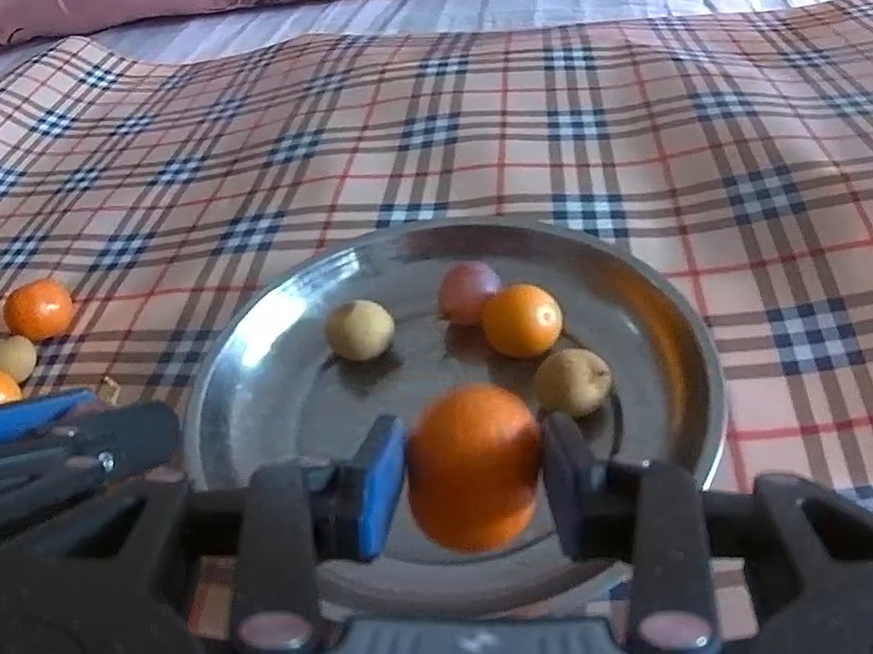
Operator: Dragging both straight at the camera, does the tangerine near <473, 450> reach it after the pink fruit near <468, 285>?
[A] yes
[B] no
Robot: B
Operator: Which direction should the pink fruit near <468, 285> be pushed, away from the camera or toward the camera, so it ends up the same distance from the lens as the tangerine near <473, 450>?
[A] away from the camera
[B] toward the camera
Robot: B
